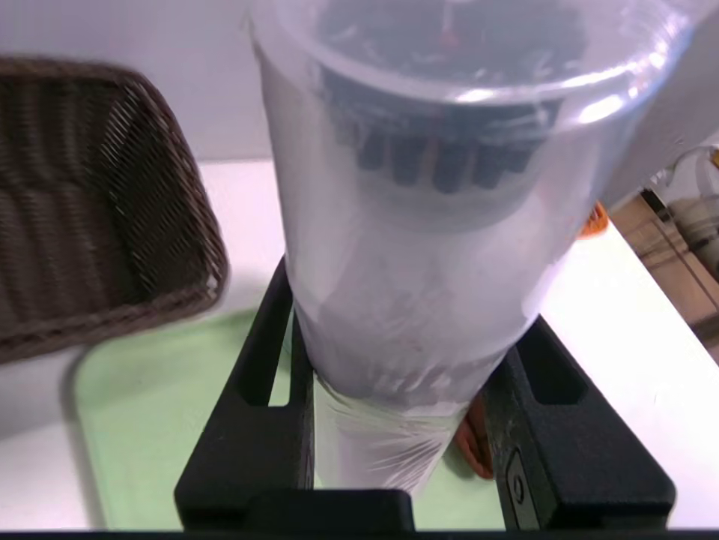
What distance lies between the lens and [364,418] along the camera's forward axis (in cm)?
13.0

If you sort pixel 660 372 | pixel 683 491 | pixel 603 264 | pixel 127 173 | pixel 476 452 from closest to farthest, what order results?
pixel 127 173
pixel 476 452
pixel 683 491
pixel 660 372
pixel 603 264

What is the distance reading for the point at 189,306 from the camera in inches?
10.89

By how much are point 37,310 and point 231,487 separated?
0.989 feet

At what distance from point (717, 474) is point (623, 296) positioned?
0.770 ft

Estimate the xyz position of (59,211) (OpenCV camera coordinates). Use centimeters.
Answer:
(-22.9, -4.5, 36.0)

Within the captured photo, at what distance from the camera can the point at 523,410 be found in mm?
105

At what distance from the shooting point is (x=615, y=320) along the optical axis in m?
0.63

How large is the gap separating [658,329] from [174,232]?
0.65m

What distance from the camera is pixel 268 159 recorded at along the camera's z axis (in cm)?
50.6

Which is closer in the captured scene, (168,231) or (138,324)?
(138,324)

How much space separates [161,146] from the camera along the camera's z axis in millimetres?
332

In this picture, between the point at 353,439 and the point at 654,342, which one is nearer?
the point at 353,439

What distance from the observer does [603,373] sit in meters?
0.56

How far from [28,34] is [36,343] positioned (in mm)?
199

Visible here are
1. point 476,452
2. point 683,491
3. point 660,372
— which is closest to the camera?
point 476,452

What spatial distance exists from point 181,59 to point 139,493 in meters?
0.30

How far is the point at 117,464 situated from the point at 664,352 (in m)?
0.65

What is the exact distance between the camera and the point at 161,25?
33.0 centimetres

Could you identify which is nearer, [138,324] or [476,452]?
[138,324]

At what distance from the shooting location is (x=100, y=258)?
358 millimetres

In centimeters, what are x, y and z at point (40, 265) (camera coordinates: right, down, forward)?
(-22.6, -0.3, 33.4)

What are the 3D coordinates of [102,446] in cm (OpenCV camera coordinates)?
(-16.5, 11.3, 30.3)
